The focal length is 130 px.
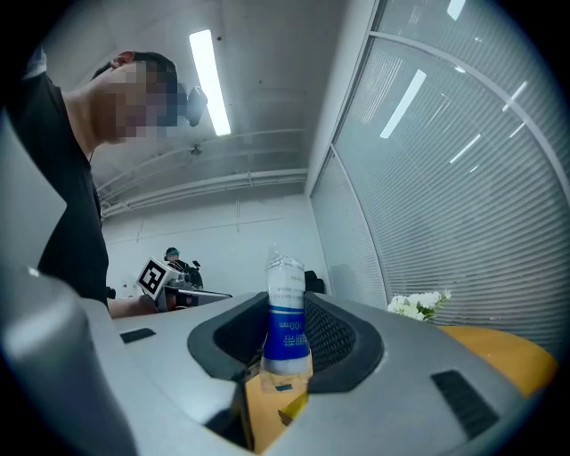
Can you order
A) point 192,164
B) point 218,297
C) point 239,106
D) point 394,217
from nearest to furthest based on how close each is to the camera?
point 218,297 < point 394,217 < point 239,106 < point 192,164

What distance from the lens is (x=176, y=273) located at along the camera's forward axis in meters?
0.235

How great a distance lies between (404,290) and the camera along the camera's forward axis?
2.106 feet

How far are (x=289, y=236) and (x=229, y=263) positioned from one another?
1.111 m

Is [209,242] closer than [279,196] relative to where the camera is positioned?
Yes

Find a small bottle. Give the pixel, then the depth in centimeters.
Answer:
(287, 283), 10.4 centimeters

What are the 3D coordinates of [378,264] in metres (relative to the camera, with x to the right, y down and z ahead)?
(0.691, 0.267, 0.868)

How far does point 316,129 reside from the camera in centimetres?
153.7

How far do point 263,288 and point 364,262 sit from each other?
59.90 inches

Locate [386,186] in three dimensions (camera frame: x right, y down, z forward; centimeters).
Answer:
(65.4, -27.2, 74.2)

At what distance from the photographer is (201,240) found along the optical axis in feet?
7.292

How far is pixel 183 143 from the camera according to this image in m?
2.001

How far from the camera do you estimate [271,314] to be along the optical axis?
0.096m

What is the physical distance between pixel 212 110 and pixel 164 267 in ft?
5.615

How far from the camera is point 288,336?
3.47 inches

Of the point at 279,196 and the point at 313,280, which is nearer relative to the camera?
the point at 313,280

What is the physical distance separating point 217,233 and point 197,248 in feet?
1.532

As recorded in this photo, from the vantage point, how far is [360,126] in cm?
82.3
